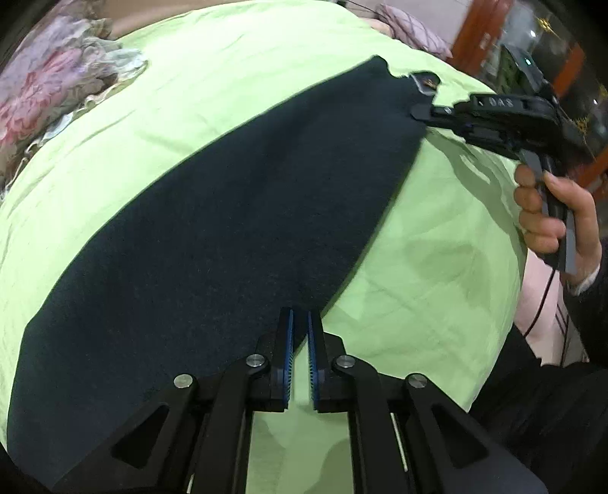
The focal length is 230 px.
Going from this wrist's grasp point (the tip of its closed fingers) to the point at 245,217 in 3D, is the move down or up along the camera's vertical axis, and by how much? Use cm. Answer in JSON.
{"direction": "up", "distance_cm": 5.8}

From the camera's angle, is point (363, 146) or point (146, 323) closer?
point (146, 323)

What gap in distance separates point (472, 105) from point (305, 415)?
265 millimetres

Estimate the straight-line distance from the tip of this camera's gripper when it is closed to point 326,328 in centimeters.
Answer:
1.8

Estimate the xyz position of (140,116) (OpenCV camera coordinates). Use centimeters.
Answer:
(-17.9, -15.6, 18.3)

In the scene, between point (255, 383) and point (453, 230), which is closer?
point (255, 383)

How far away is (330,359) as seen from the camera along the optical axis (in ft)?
0.260

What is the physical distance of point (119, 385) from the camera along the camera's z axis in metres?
0.099

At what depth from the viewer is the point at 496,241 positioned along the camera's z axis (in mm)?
162

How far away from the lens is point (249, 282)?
0.423 feet

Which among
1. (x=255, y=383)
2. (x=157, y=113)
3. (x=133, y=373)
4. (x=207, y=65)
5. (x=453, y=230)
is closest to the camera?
(x=255, y=383)

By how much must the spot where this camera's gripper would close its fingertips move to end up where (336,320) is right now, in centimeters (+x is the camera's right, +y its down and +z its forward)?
(2.2, 0.4, 0.2)

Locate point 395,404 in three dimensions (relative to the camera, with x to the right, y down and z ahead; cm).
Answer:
(3.1, 4.9, 6.1)

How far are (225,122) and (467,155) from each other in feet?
0.861

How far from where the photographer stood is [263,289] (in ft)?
0.420

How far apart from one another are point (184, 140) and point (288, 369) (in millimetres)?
200

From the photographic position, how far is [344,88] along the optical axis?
0.194 meters

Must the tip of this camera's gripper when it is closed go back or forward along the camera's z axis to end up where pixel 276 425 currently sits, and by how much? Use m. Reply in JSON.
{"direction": "back", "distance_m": 0.021}

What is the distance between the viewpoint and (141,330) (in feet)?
0.371

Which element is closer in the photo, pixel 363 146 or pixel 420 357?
pixel 420 357

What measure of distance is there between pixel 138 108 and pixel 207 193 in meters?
0.190

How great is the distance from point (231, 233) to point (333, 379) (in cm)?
10.1

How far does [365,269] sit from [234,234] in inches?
3.28

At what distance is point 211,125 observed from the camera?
0.591 ft

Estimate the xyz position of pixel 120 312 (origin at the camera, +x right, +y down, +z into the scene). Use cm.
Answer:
(-11.3, 3.6, 11.3)

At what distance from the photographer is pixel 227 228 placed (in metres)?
0.138

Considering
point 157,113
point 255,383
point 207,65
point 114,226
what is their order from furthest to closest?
point 207,65 > point 157,113 > point 114,226 > point 255,383
